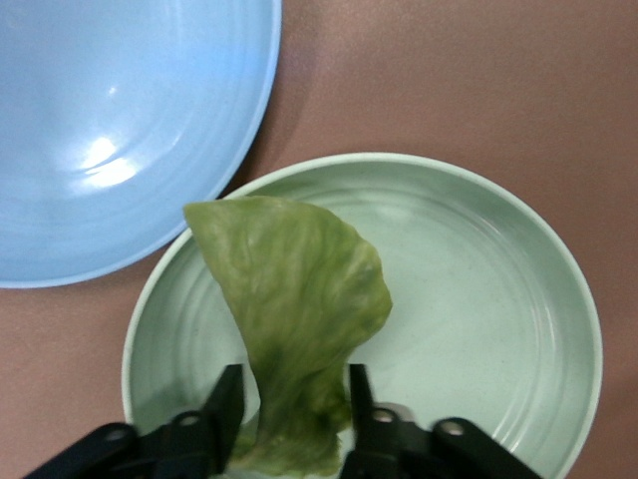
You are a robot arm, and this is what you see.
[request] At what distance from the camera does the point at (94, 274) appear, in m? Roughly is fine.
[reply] 0.15
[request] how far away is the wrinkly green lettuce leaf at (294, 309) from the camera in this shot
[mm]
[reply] 128
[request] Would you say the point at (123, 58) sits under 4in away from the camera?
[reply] No
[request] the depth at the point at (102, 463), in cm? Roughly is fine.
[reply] 10
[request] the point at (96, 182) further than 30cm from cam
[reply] No
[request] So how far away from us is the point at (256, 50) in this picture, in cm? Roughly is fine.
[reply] 14
